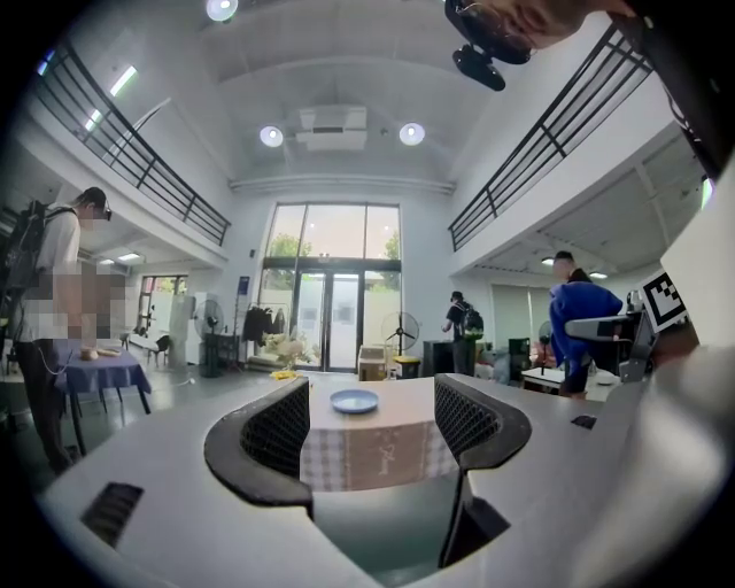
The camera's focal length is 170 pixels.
[request] Quick one: depth of the spot at pixel (532, 316)?
[reply] 413 centimeters.
[request] Distance between the plate @ (354, 401) and the spot at pixel (485, 211) please
If something is missing from the image, reply "can't see it".
[reply] 379 centimeters.
[request] Estimate how far from the lens the spot at pixel (273, 362) is.
[reply] 340 centimeters.
